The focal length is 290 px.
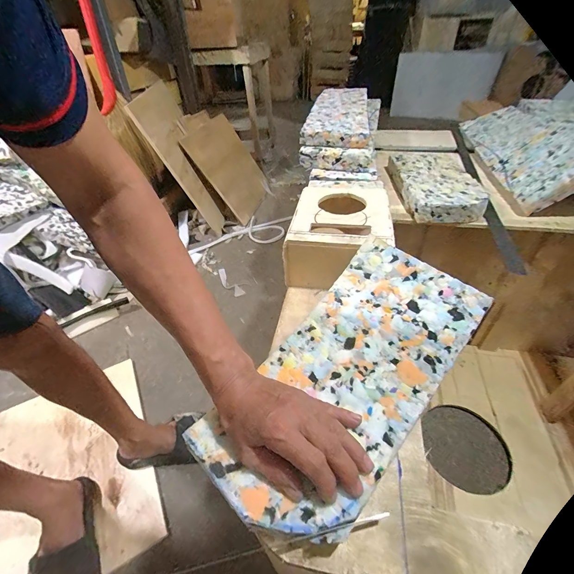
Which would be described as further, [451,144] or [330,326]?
[451,144]

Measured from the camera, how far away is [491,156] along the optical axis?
967 mm

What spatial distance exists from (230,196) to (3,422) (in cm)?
133.1

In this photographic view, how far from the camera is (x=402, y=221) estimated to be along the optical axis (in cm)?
71.7

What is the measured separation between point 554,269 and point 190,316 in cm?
88.8

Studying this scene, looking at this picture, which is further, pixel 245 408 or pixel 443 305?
pixel 443 305

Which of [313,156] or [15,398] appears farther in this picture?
[15,398]

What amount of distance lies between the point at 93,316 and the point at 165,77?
48.09 inches

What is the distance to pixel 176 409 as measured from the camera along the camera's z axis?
0.84 m

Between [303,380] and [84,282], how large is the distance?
117.2 cm

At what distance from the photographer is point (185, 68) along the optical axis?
1.55m

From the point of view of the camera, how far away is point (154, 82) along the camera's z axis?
1.43 metres

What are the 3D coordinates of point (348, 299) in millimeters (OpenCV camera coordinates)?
(82, 16, 391)

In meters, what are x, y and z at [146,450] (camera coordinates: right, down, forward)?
(-0.331, 0.385, 0.686)

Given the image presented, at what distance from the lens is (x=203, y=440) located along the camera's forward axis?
297mm

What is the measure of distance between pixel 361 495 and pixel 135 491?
66.6cm

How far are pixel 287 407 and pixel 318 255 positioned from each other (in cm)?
25.5

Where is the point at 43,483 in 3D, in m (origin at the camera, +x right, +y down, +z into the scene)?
(-0.479, 0.386, 0.572)

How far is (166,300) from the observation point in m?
0.28

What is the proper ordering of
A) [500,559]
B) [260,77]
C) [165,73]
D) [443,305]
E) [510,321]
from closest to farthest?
[500,559] < [443,305] < [510,321] < [165,73] < [260,77]

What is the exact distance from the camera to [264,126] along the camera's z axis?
95.86 inches

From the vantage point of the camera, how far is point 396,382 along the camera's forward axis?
32.7 cm

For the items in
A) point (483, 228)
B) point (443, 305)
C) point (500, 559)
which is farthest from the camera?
point (483, 228)
